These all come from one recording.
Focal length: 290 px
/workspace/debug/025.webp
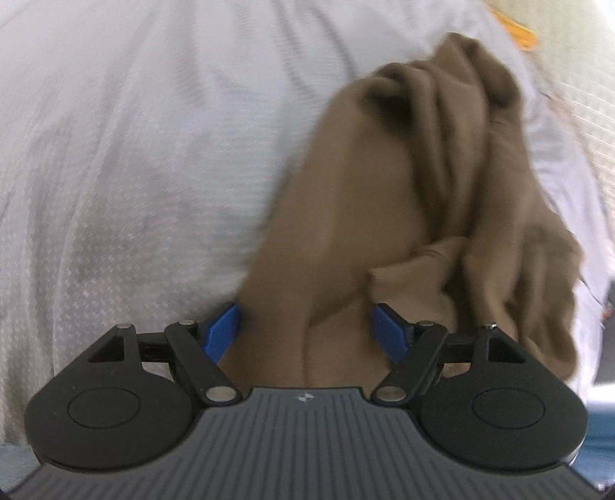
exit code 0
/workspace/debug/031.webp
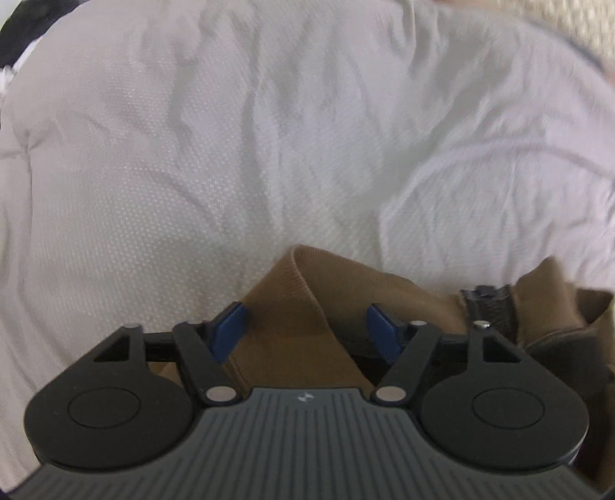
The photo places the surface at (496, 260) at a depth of 264 mm.
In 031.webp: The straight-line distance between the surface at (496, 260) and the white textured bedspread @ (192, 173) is 336 mm.
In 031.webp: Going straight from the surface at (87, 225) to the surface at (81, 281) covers 65 mm.
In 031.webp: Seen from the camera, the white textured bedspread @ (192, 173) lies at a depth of 292 mm.
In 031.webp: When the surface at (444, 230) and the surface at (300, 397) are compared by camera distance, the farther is the surface at (444, 230).
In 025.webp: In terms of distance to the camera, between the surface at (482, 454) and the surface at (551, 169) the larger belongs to the surface at (551, 169).
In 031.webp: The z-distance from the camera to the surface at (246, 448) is 47 mm.
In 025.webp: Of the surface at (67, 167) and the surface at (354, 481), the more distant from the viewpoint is the surface at (67, 167).
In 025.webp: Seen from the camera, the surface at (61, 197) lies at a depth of 114 mm.
